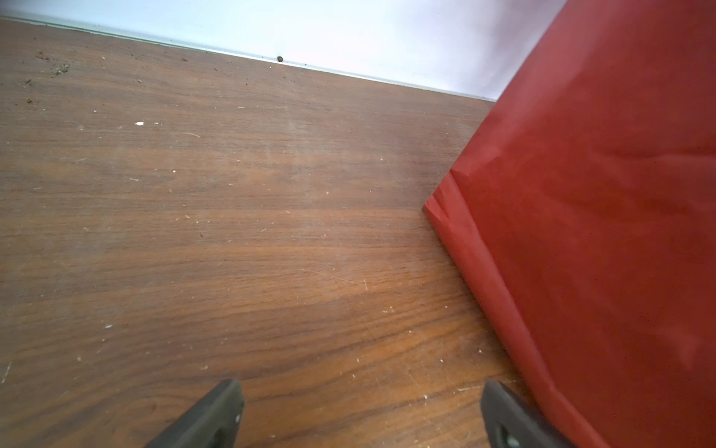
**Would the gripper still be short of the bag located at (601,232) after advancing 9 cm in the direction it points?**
no

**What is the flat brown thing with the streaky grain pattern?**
A wood-grain surface

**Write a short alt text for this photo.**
A red, paper-like object rests on a brown wood-grain surface scattered with small specks, with dark gripper tips at the bottom edge.

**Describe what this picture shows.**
A close view of a brown wood-grain surface dotted with crumbs and specks, with a large red creased object on the right, a white surface along the top, and two dark gripper tips at the bottom.

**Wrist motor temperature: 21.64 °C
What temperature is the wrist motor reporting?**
21.64 °C

